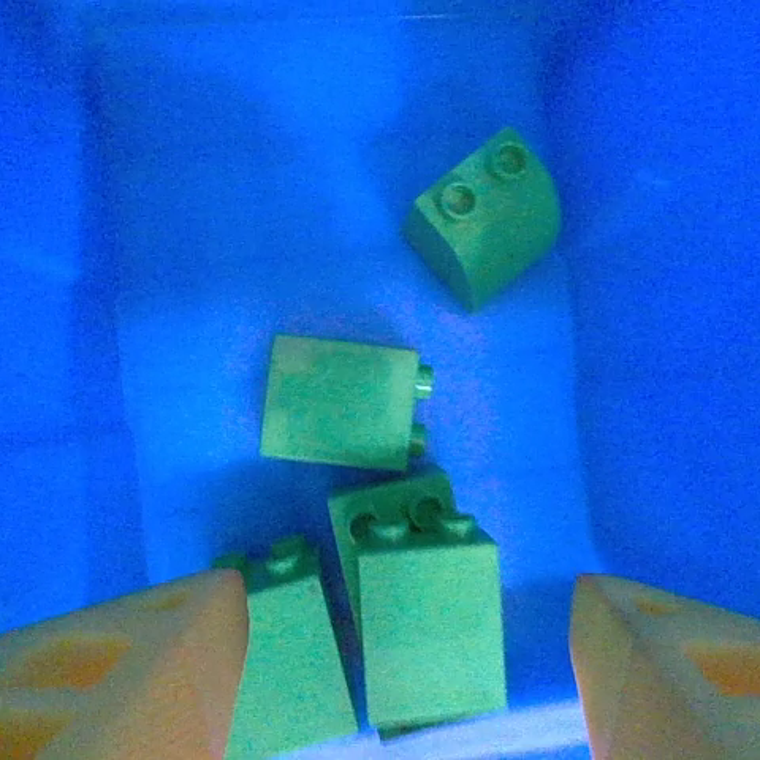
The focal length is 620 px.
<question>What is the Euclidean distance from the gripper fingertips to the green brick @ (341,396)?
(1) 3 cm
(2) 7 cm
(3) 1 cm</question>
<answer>2</answer>
